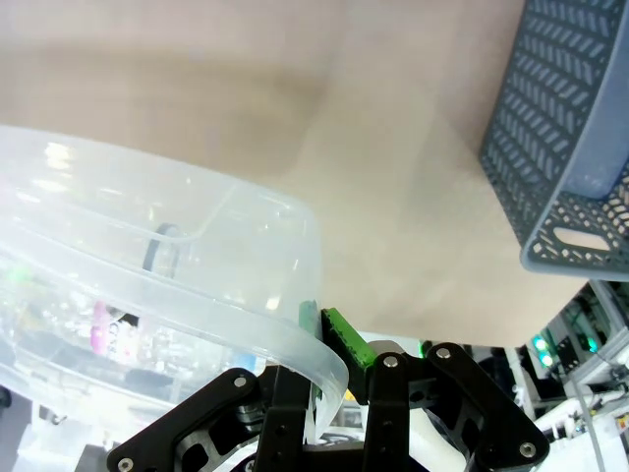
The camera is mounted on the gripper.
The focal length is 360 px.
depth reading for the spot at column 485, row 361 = 225 cm.
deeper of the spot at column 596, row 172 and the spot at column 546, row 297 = The spot at column 546, row 297.
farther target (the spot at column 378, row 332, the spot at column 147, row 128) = The spot at column 378, row 332.
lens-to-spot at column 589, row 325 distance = 158 cm.
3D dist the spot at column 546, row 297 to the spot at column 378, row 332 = 26 cm.
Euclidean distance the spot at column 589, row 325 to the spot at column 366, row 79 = 212 cm.
